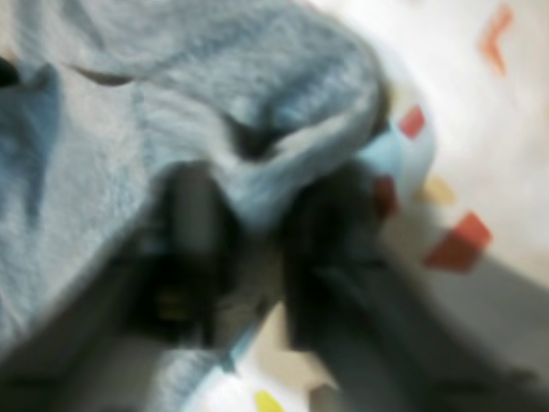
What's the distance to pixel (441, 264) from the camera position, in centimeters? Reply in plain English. 8.6 cm.
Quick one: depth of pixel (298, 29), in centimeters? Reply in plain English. The camera is 9.4 cm from pixel (298, 29).
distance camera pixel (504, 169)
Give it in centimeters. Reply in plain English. The camera is 7.7 cm from pixel (504, 169).
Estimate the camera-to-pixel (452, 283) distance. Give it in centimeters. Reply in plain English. 8.5 cm, roughly.
